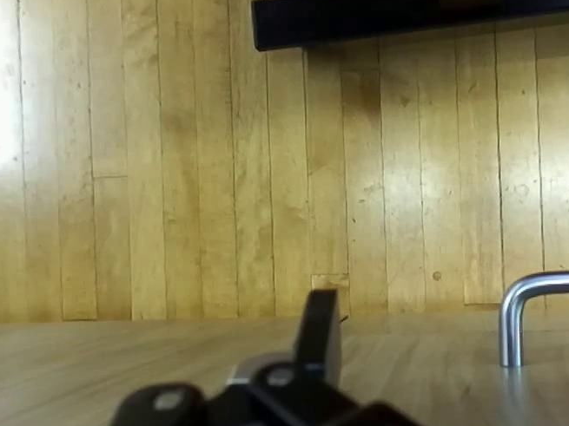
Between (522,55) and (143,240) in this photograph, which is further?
(143,240)

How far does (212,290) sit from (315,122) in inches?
12.03

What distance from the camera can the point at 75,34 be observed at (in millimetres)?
1088

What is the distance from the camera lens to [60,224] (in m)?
1.09

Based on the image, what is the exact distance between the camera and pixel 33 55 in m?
1.10

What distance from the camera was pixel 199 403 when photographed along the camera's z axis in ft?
0.36

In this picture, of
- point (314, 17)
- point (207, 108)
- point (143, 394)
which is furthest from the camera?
point (207, 108)

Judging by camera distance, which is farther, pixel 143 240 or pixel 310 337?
pixel 143 240

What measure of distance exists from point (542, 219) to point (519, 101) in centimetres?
17.8

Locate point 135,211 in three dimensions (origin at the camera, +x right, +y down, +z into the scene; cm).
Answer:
(-22.8, -0.1, 105.5)

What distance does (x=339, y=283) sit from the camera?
38.11 inches

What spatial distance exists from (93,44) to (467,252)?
0.67 metres

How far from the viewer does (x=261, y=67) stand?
1009 mm

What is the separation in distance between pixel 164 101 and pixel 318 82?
0.24m

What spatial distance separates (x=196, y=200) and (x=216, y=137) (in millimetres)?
103

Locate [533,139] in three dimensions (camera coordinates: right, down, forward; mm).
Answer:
(366, -110, 900)

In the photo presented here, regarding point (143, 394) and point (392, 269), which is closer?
point (143, 394)

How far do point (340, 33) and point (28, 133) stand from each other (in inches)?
21.25

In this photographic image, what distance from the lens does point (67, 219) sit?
1.08 metres

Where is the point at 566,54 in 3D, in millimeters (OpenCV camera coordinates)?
(411, -234, 891)

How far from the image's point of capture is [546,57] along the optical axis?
89.8 cm

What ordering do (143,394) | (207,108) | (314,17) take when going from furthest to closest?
(207,108) → (314,17) → (143,394)

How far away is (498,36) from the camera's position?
0.92 metres
